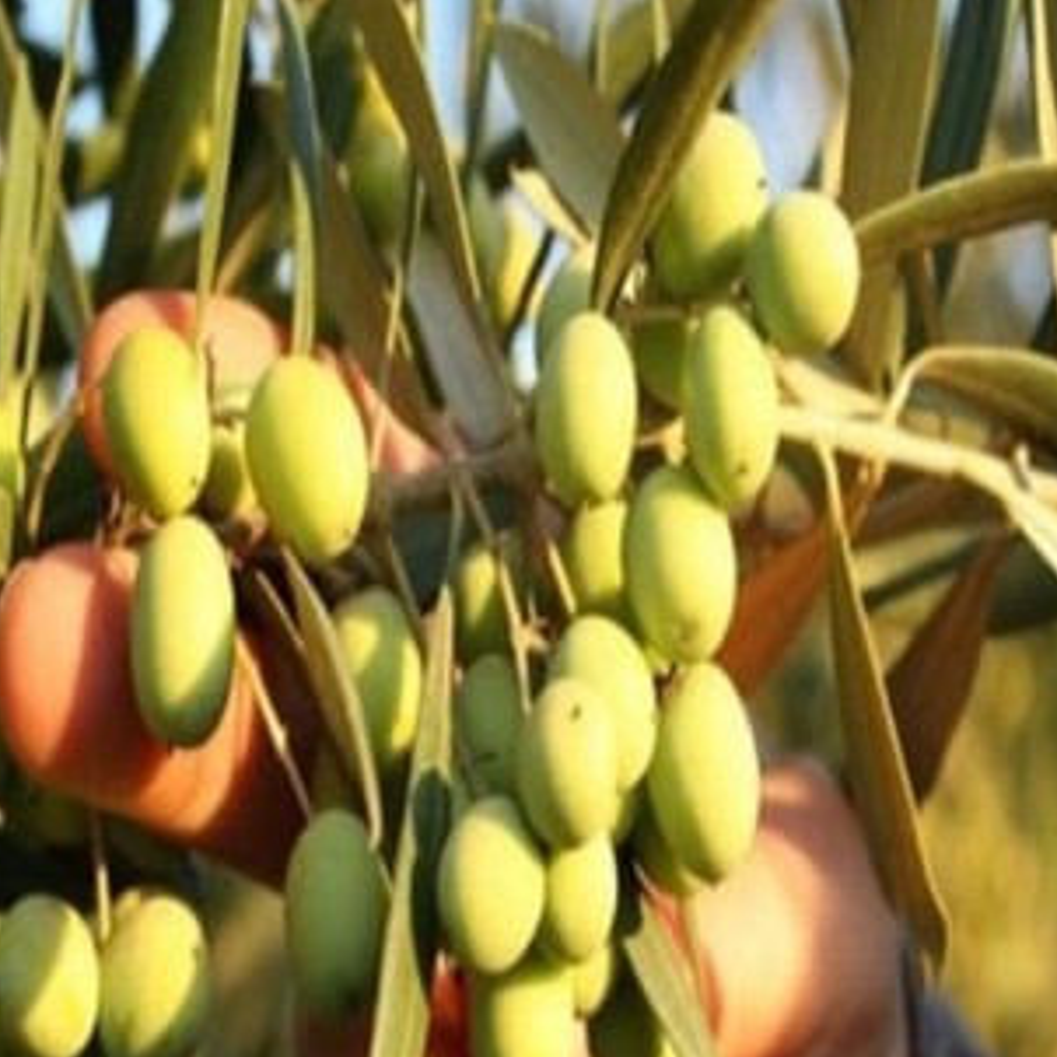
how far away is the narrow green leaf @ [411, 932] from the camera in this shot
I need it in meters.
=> 0.493
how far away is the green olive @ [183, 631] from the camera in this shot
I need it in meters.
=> 0.490
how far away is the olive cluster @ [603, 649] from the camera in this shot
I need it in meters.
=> 0.492
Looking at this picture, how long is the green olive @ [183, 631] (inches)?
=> 0.8
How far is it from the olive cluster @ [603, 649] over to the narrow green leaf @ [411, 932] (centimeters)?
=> 2.9
